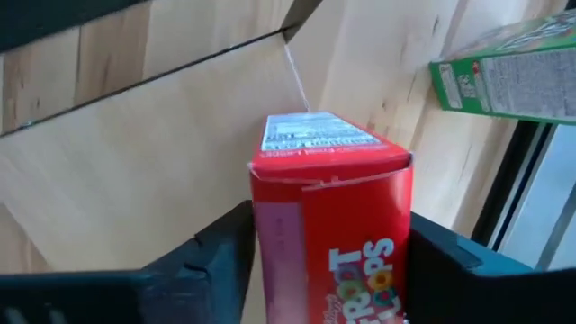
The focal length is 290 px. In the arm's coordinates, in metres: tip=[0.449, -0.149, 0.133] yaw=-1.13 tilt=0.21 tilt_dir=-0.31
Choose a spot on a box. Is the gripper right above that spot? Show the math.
Box: pixel (330, 174)
Going straight down, the gripper lands at: (322, 213)
Gap right in the picture: about -0.006 m (measured in the arm's xy plane; from this camera angle, the point appears right of the landing spot)
Gap up in the picture: about 0.023 m
Picture right, in the arm's axes = (cos(yaw), sin(yaw)) = (cos(-1.13), sin(-1.13)) = (0.427, -0.904)
Picture up, in the arm's axes = (-sin(yaw), cos(yaw)) = (0.904, 0.427)
Move = gap right * picture right + gap up * picture up = -0.006 * (0.427, -0.904) + 0.023 * (0.904, 0.427) = (0.018, 0.015) m
Target = tip + move = (0.449, -0.149) + (0.018, 0.015) = (0.467, -0.134) m
Length of the move = sqrt(0.018^2 + 0.015^2) = 0.023 m
Lined up (within 0.02 m)? 0.023 >= 0.02, so no
